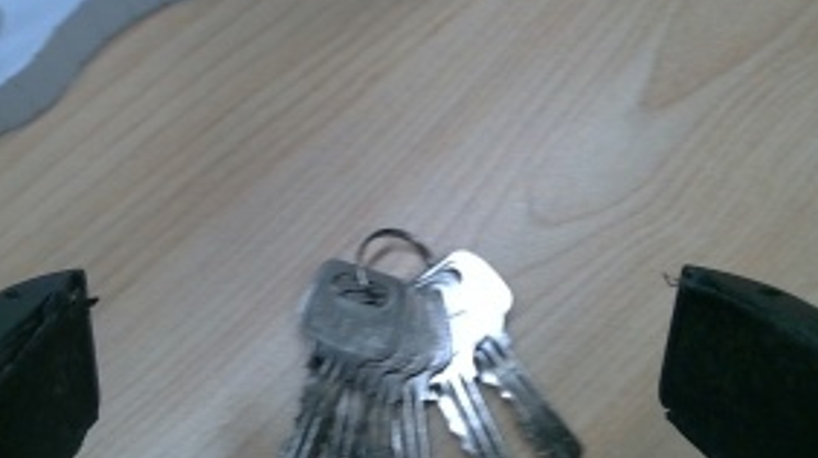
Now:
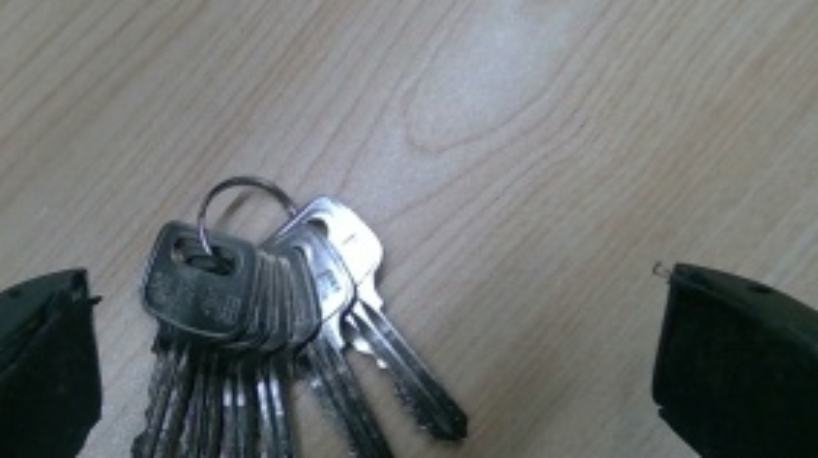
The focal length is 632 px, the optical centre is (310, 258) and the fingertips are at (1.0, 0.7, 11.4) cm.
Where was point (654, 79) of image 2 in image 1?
[743, 179]
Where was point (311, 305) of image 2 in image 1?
[447, 339]
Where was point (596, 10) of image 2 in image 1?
[691, 121]
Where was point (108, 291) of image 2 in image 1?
[265, 315]
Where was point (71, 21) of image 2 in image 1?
[250, 97]
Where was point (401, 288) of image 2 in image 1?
[523, 334]
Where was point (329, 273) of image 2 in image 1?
[463, 314]
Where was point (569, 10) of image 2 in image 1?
[669, 119]
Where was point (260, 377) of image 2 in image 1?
[399, 397]
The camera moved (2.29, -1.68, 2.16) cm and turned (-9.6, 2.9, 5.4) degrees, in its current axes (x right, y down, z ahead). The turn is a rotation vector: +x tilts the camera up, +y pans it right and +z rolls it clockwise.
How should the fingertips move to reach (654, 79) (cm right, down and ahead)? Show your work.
Same point in image 1: (743, 179)
Lens distortion: small
With the camera's turn undone = (743, 179) rotated by (9.6, -2.9, -5.4) degrees = (700, 33)
Parallax in x = 700 − 654 = 46 px
Pixels from centre = 700 − 310 = 390 px
Depth = (focal length × move right − pixels from centre × move ahead) ÷ parallax = (632 × 2.29 − 390 × 2.16) ÷ 46 = (1447.28 − 842.4) ÷ 46 = 604.88 ÷ 46 = 13.1 cm
Right of the camera = (x − centre x) × depth ÷ focal length = (654 − 310) × 13.1 ÷ 632 = 7.1 cm
Down from the camera = (y − centre y) × depth ÷ focal length = (79 − 258) × 13.1 ÷ 632 = -3.7 cm
From the fingertips = (right, down, depth) − fingertips = (7.1, -3.7, 13.1) − (1.0, 0.7, 11.4) = (6.1, -4.4, 1.7) cm
Between the fingers? no
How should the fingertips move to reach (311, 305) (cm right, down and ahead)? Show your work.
Same point in image 1: (447, 339)
Lens distortion: small
With the camera's turn undone = (447, 339) rotated by (9.6, -2.9, -5.4) degrees = (415, 221)
Parallax in x = 415 − 311 = 104 px
Pixels from centre = 415 − 310 = 105 px
Depth = (focal length × move right − pixels from centre × move ahead) ÷ parallax = (632 × 2.29 − 105 × 2.16) ÷ 104 = (1447.28 − 226.8) ÷ 104 = 1220.48 ÷ 104 = 11.7 cm
Right of the camera = (x − centre x) × depth ÷ focal length = (311 − 310) × 11.7 ÷ 632 = 0.0 cm
Down from the camera = (y − centre y) × depth ÷ focal length = (305 − 258) × 11.7 ÷ 632 = 0.9 cm
From the fingertips = (right, down, depth) − fingertips = (0.0, 0.9, 11.7) − (1.0, 0.7, 11.4) = (-1.0, 0.2, 0.3) cm
Between the fingers? yes
